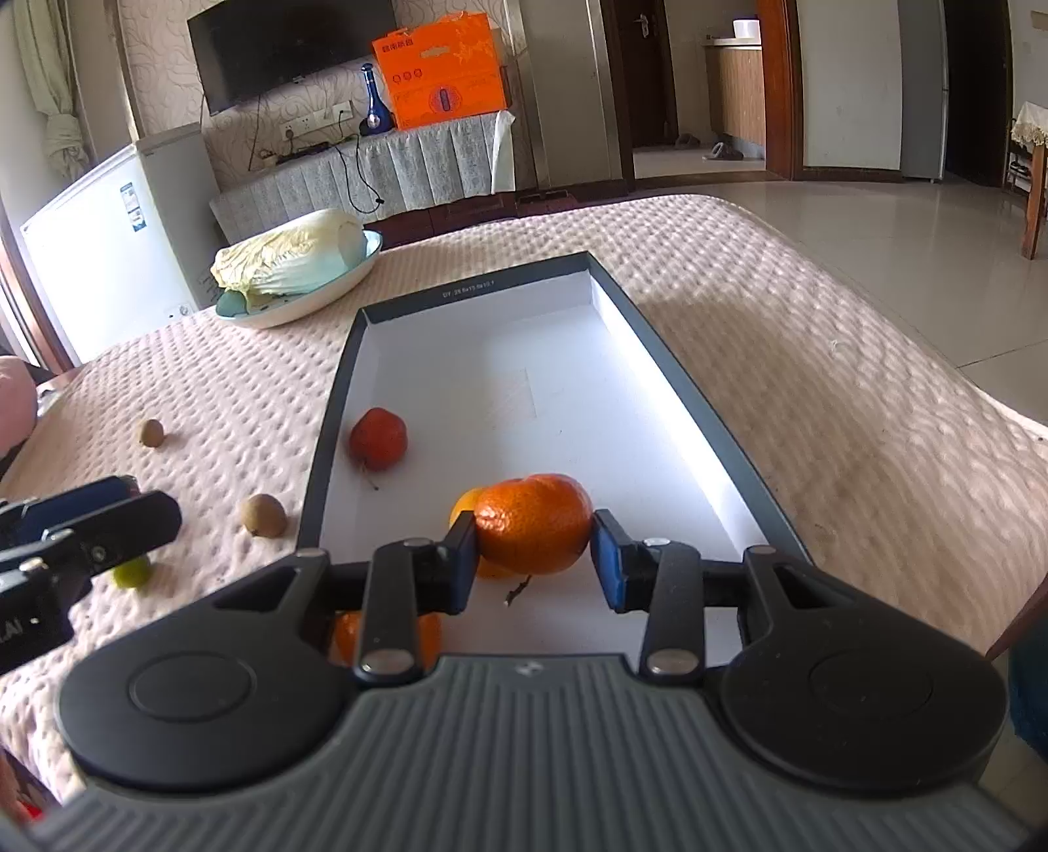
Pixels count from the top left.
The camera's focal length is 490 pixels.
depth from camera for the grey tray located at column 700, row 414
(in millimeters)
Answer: 197
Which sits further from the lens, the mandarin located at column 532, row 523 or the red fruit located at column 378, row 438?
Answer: red fruit
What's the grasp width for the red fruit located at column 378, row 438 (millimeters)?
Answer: 31
